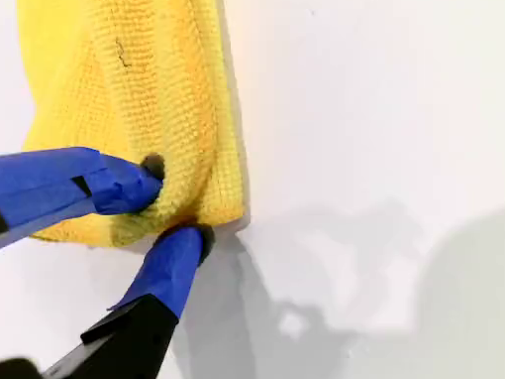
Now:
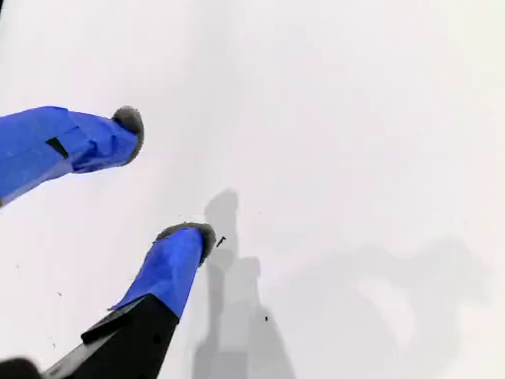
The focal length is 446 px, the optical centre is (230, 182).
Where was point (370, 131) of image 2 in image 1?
[419, 192]
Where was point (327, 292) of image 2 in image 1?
[424, 378]
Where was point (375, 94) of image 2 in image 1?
[412, 150]
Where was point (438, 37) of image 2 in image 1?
[472, 76]
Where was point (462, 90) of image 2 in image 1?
out of view
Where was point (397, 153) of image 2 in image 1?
[463, 213]
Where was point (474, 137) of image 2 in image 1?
out of view
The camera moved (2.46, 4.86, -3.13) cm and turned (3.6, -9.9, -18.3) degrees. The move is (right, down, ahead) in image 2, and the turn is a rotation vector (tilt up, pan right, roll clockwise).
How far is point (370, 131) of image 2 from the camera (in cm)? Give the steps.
Match in image 1: (419, 192)
Lens distortion: small
Without the rotation = (419, 192) rotated by (-3.6, 9.9, 18.3) degrees = (500, 300)
Parallax in y = 300 − 131 = 169 px
Pixels from centre = 300 − 182 = 118 px
Depth = (focal length × move down − pixels from centre × move ahead) / parallax = (446 × 4.86 − 118 × (-3.13)) / 169 = (2167.56 − (-369.34)) / 169 = 2536.9 / 169 = 15.0 cm
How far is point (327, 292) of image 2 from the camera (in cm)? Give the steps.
Match in image 1: (424, 378)
Lens distortion: small
Without the rotation = (424, 378) rotated by (-3.6, 9.9, 18.3) degrees = (443, 502)
Parallax in y = 502 − 292 = 210 px
Pixels from centre = 502 − 182 = 320 px
Depth = (focal length × move down − pixels from centre × move ahead) / parallax = (446 × 4.86 − 320 × (-3.13)) / 210 = (2167.56 − (-1001.6)) / 210 = 3169.16 / 210 = 15.1 cm
